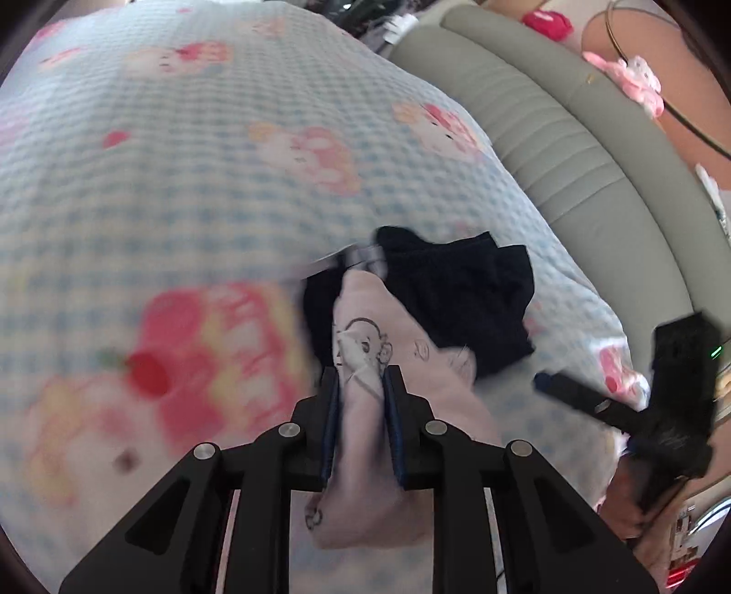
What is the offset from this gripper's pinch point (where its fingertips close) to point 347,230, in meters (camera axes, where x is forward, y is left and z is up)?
(0.148, 0.011, 0.110)

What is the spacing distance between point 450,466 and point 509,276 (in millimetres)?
265

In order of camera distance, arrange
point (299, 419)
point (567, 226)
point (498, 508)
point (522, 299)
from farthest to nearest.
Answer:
point (567, 226)
point (522, 299)
point (299, 419)
point (498, 508)

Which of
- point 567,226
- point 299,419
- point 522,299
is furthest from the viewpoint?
point 567,226

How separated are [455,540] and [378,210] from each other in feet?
1.016

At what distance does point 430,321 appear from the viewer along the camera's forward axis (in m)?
0.231

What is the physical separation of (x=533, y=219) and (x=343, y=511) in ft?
1.888

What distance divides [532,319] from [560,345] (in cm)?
6.0

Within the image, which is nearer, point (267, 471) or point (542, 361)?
point (267, 471)

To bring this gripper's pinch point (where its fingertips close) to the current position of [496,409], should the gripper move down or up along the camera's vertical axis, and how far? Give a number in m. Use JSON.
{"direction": "down", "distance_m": 0.065}

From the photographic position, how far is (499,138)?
0.568m

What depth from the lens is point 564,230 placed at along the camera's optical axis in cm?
48.4

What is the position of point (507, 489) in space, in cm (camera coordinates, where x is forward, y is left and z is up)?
(5.9, -4.2, -5.2)

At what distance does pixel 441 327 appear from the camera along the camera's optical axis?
0.762 feet

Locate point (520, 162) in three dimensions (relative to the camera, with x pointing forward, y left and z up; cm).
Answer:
(53.8, -38.8, 34.3)

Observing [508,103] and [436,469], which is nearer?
[436,469]

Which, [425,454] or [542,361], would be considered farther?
[542,361]

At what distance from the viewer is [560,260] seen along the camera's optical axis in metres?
0.440

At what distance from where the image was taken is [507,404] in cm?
24.2

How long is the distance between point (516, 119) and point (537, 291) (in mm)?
518

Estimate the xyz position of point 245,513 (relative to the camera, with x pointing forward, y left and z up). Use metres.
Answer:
(0.049, 0.027, -0.049)

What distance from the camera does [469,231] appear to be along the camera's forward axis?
0.358 m

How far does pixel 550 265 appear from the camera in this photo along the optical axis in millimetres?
405

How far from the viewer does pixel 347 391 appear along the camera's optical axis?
4.17 inches

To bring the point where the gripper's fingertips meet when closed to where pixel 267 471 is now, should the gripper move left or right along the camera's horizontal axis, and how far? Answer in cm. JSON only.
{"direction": "left", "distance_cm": 2.4}

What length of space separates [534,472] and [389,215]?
29.5 centimetres

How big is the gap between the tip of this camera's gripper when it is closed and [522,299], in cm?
23.5
